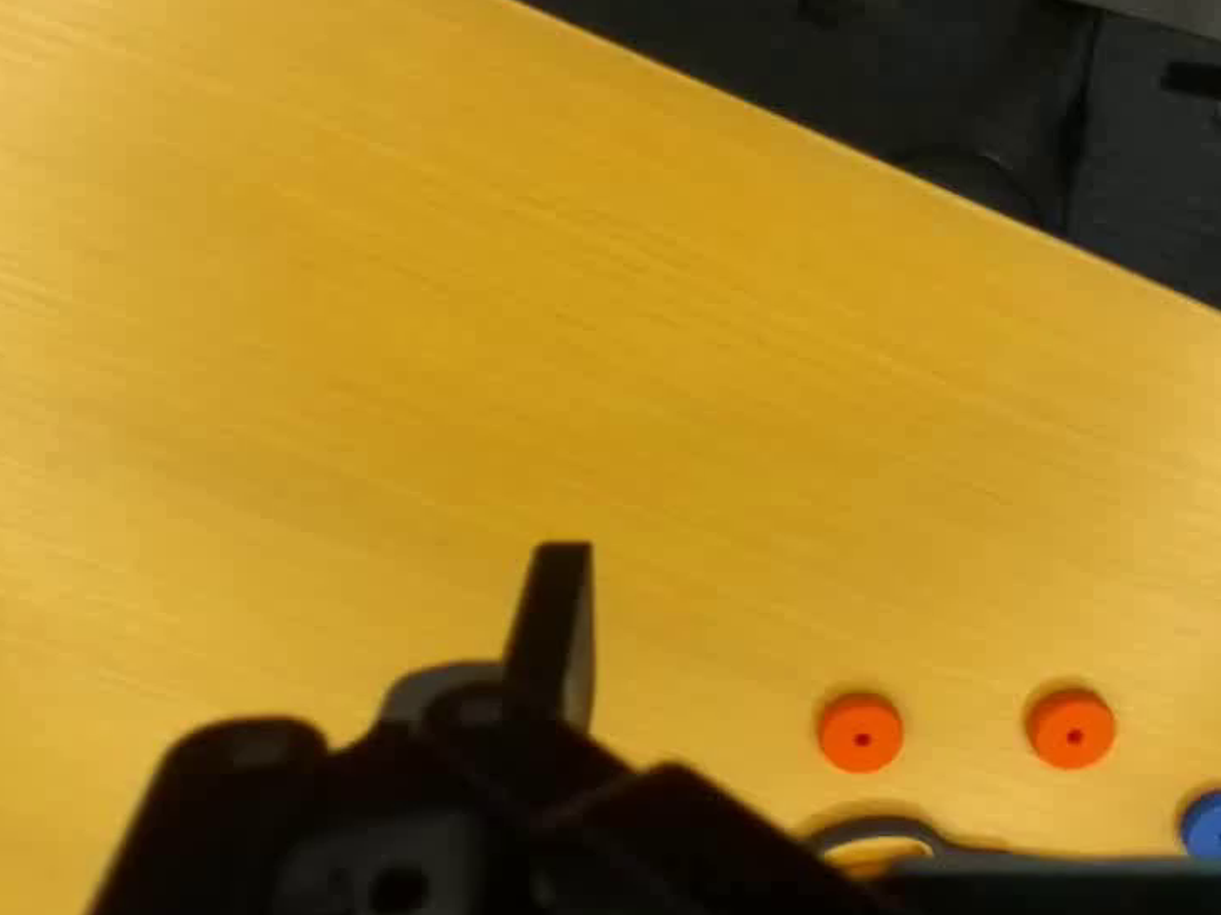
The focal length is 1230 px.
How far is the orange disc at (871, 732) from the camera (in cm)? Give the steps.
True size ≈ 3.7 cm
Edges: (818, 732), (902, 732)
Size in pixels = 902 - 818 = 84 px
Depth = focal length * true size / size in pixels = 1230 * 3.7 / 84 = 54.2 cm
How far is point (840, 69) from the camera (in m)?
1.411
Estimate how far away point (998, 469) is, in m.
0.504
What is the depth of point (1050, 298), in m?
0.480
